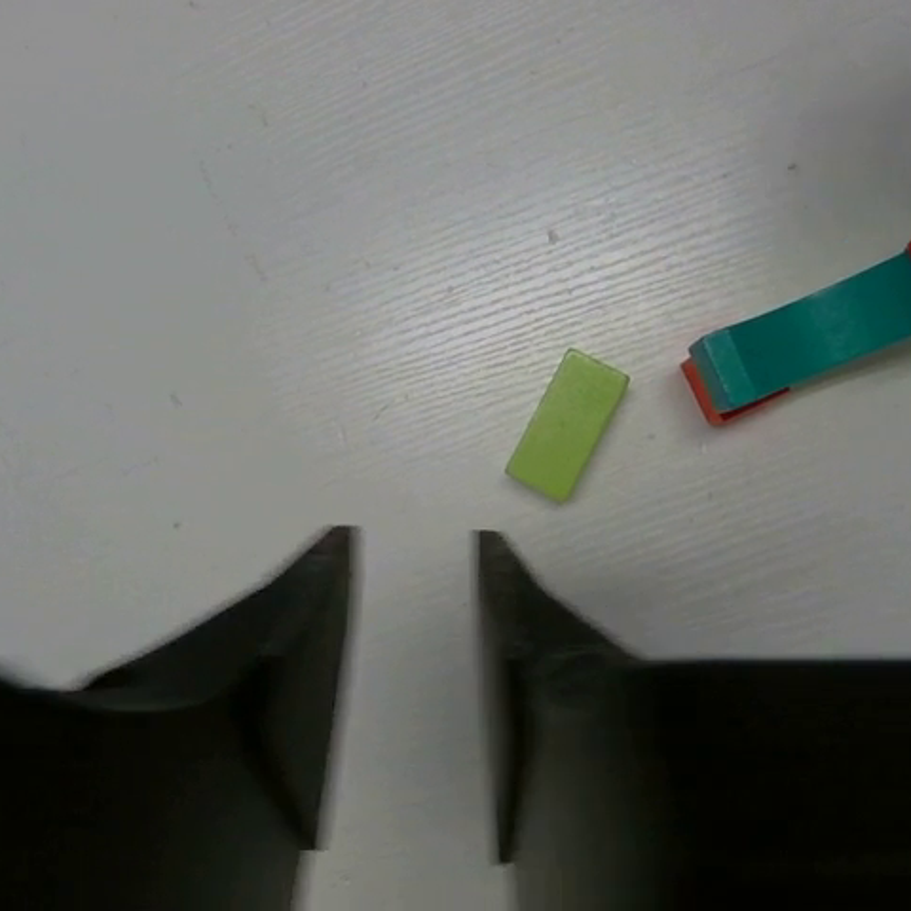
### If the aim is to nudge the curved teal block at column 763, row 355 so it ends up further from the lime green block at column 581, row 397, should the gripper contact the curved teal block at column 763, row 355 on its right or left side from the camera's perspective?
Left

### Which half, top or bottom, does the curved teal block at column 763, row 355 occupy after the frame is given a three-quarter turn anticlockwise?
Bottom

